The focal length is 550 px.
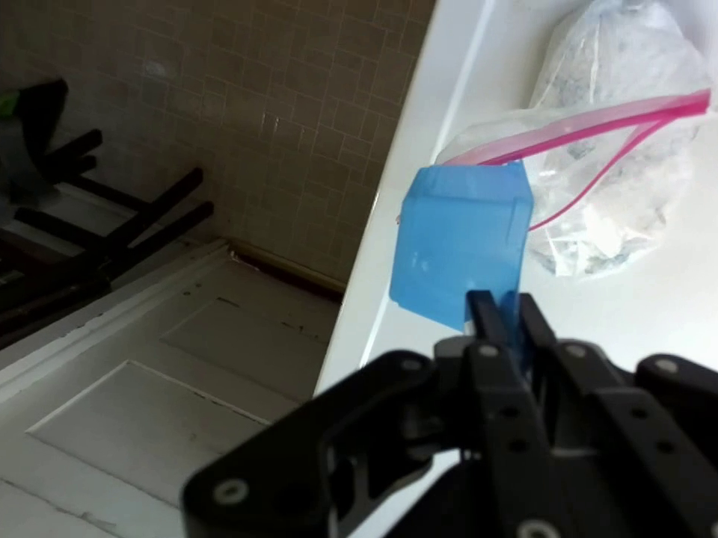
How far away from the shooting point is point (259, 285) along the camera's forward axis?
1.569m

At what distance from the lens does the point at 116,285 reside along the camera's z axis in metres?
1.306

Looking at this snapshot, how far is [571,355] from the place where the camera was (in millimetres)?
123

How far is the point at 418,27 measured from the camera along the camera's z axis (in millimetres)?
1265

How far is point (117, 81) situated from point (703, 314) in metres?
1.545

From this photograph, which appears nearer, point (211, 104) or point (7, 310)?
point (7, 310)

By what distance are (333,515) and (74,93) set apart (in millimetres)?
1769

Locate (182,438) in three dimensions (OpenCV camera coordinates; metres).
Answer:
(-0.324, 0.314, 1.035)

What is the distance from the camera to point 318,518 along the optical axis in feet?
0.284

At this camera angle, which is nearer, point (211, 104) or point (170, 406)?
point (170, 406)

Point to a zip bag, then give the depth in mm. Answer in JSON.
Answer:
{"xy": [610, 68], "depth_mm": 354}

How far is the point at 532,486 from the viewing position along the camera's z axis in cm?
7.6

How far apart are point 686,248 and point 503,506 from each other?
1.376 ft

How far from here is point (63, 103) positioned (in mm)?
1614

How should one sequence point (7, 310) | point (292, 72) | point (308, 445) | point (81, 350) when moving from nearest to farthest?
point (308, 445)
point (7, 310)
point (81, 350)
point (292, 72)

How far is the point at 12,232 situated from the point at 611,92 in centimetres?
132.6

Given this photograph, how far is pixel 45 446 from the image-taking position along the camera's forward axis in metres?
0.938

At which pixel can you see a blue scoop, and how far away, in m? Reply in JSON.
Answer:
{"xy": [458, 239], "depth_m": 0.165}

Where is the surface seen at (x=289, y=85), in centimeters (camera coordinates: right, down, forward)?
(-17.3, -46.4, 140.3)
